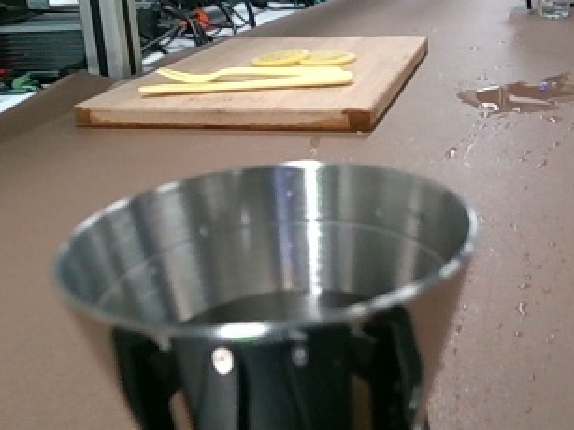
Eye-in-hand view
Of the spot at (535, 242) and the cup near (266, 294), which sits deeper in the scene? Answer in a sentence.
Comparing how far the spot at (535, 242) and the cup near (266, 294) are from the camera, the farther is the spot at (535, 242).
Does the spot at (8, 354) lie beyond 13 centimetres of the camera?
Yes.
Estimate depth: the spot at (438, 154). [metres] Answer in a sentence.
The distance between the lens and the spot at (438, 154) is 0.463 metres.
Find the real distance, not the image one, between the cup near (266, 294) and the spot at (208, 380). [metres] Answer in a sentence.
A string stretched from the cup near (266, 294) to the spot at (208, 380) would measure 0.040 metres.
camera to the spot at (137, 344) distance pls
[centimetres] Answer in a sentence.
From the viewpoint of this photo, the spot at (137, 344) is 7.4 centimetres away.
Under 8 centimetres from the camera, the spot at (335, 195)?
No.
